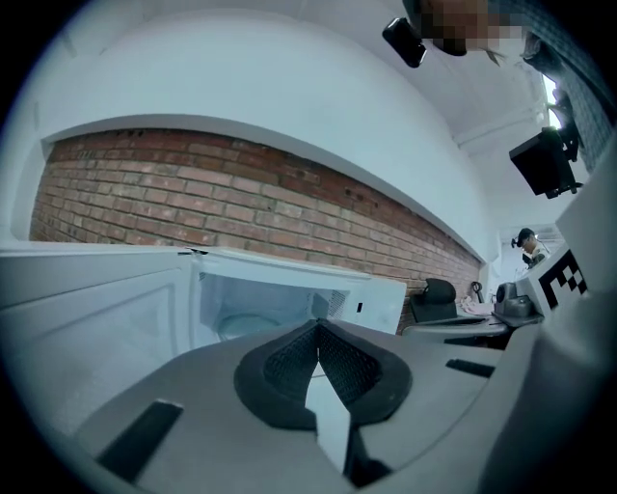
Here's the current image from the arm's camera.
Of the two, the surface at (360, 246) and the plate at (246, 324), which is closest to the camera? The plate at (246, 324).
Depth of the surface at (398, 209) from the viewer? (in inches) Around 32.0 inches.
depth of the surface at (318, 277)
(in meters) Around 0.261 meters.
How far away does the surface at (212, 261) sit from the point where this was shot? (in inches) Around 7.9 inches.
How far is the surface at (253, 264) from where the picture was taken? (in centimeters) Around 22.1 centimeters.
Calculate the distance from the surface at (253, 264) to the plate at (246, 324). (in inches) Around 10.5 inches.
